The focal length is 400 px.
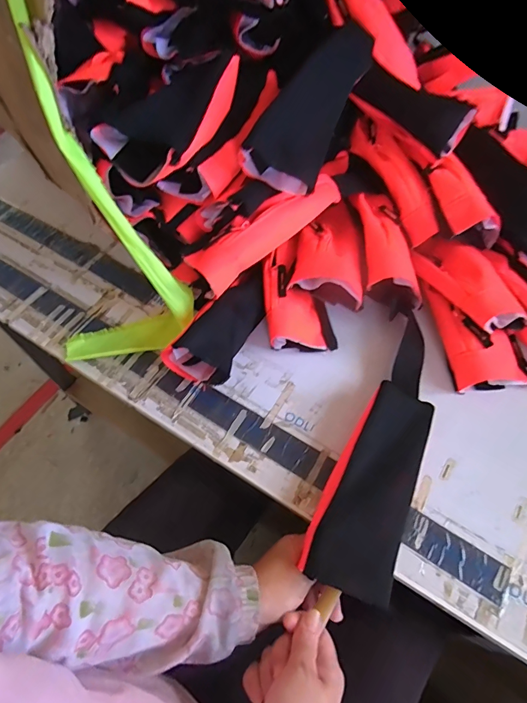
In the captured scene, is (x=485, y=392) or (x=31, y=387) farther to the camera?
(x=31, y=387)

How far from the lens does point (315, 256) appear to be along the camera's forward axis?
0.51 meters

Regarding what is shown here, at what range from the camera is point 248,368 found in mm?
534

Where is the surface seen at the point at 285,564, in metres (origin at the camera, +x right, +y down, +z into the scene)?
(0.021, 0.206, 0.387)

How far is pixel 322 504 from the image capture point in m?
0.41

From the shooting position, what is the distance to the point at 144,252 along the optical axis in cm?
46.7

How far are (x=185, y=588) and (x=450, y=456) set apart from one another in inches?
12.70

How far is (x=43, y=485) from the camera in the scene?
117.5 centimetres

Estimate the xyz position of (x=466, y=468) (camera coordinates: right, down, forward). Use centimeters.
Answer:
(23.6, 13.5, 46.4)

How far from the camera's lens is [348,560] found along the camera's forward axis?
37.5 centimetres

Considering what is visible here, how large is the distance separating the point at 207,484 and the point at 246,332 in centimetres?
19.3

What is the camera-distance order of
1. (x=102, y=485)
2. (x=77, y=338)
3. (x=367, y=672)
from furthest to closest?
(x=102, y=485), (x=77, y=338), (x=367, y=672)

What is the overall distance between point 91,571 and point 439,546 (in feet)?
1.11

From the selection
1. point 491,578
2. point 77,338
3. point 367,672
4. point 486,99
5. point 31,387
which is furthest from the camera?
point 31,387

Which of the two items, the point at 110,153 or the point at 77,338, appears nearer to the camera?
the point at 110,153

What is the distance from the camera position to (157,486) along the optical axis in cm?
53.0

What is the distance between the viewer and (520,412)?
0.49 meters

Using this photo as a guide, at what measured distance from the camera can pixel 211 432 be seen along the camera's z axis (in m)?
0.49

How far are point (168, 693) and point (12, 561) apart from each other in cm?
19.3

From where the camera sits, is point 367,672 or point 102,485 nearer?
point 367,672

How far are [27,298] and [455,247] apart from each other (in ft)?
2.04

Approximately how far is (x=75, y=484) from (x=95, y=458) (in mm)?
90

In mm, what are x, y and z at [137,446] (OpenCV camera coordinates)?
(-379, 286, 1201)
